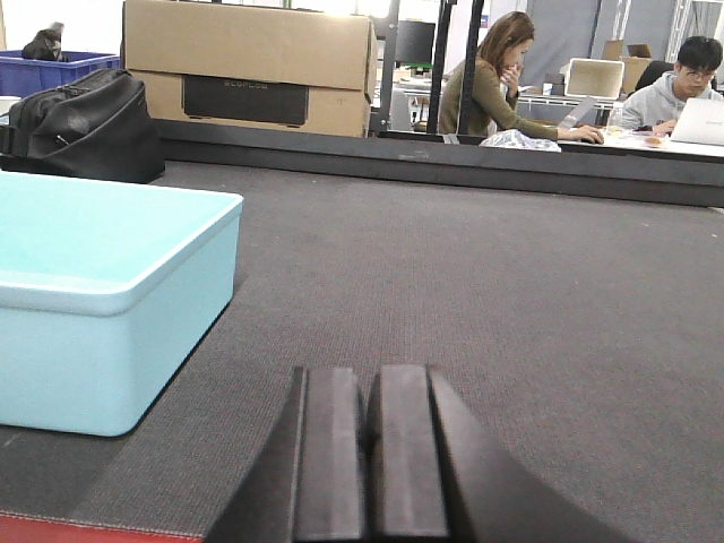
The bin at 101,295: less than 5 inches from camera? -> Nope
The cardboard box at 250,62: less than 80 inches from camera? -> Yep
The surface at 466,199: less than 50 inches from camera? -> Yep
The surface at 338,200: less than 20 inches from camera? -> Nope
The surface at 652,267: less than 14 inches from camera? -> Nope
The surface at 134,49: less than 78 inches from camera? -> Yep
